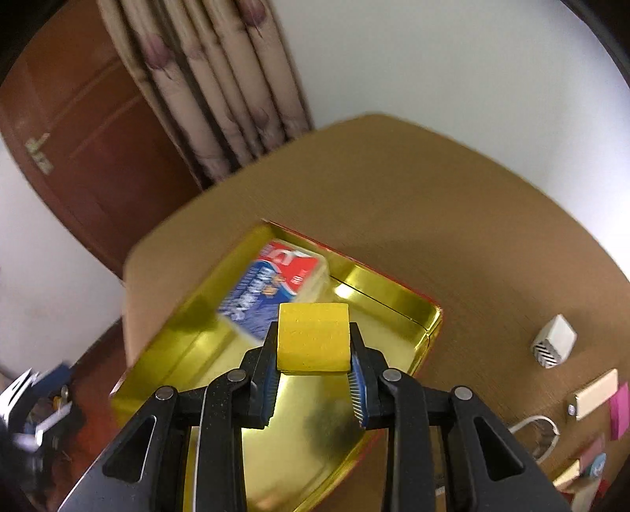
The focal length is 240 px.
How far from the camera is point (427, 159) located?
1.147 ft

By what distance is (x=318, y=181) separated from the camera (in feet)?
1.221

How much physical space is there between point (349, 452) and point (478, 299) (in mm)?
183

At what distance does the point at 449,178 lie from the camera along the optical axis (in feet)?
1.022

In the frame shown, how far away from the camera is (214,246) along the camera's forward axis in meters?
0.330

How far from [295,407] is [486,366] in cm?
17.1

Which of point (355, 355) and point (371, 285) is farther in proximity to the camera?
point (371, 285)

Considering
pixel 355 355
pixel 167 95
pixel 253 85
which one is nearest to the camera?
pixel 355 355

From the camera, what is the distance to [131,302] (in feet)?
0.972

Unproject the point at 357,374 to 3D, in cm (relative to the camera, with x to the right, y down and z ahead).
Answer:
(1.6, 4.1, 8.3)

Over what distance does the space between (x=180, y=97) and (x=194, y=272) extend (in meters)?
0.555

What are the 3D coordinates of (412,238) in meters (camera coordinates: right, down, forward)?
(0.114, -0.030, 0.262)

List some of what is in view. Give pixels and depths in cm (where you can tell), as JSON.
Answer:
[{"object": "pink block", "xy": [620, 409]}, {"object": "yellow block", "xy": [314, 341], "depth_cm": 10.0}, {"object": "cream bar", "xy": [594, 393]}, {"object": "small white vented cube", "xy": [553, 341]}]

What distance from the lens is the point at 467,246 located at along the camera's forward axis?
0.773ft

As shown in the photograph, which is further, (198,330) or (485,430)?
(198,330)

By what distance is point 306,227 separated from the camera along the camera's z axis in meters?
0.311

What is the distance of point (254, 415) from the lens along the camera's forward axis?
64 mm

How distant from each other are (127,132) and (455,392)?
2.901ft
